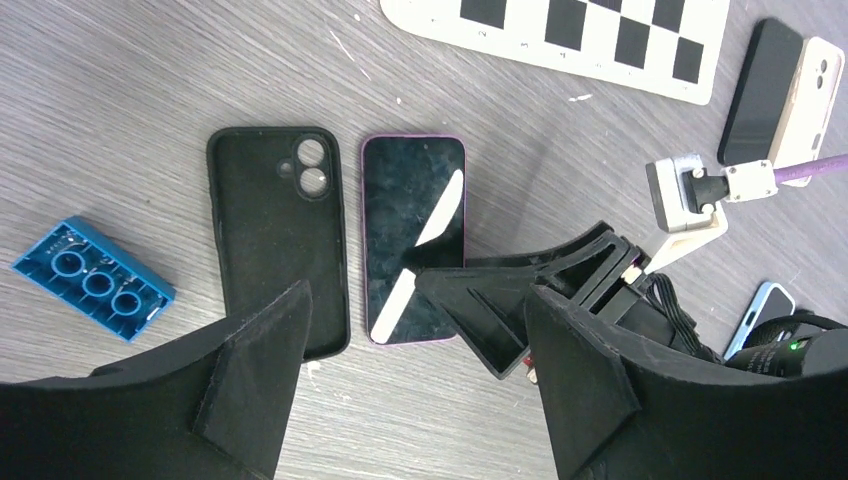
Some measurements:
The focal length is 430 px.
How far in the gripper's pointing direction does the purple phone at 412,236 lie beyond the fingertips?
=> Approx. 11.7 centimetres.
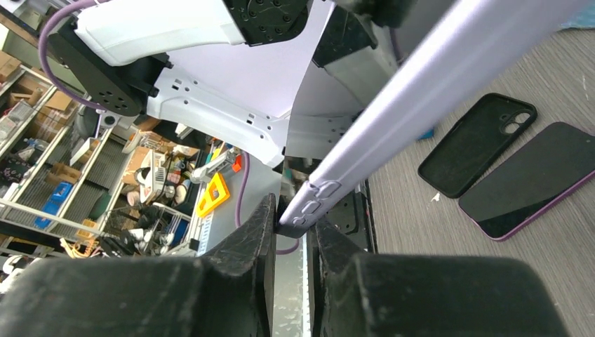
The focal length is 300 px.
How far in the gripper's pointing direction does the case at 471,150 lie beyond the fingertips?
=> Approx. 19.4 centimetres.
